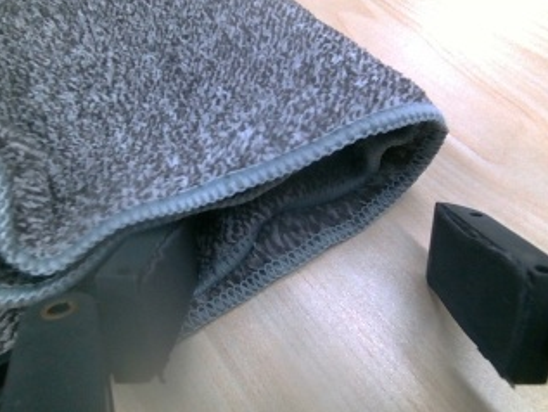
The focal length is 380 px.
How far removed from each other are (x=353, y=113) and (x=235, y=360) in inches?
2.61

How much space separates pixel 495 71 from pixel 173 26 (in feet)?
0.393

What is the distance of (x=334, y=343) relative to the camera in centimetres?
9.6

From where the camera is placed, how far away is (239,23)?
10.9cm

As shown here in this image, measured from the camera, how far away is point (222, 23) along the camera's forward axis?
0.114 metres

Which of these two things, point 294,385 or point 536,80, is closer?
point 294,385

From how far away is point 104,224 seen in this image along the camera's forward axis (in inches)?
2.98

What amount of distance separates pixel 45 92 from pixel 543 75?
0.171 meters

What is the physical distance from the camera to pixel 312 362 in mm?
94

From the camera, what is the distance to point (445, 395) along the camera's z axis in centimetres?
8.9

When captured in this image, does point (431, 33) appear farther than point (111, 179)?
Yes

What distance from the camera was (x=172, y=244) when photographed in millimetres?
74

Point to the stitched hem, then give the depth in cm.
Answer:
(260,175), 7.6 cm

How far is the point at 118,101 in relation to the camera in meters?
0.100

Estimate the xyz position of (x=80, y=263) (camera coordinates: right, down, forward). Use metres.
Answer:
(-0.039, 0.012, 0.075)

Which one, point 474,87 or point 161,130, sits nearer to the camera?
point 161,130

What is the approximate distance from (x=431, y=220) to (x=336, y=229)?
0.033 meters

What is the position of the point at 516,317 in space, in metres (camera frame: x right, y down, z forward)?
(0.042, 0.019, 0.064)
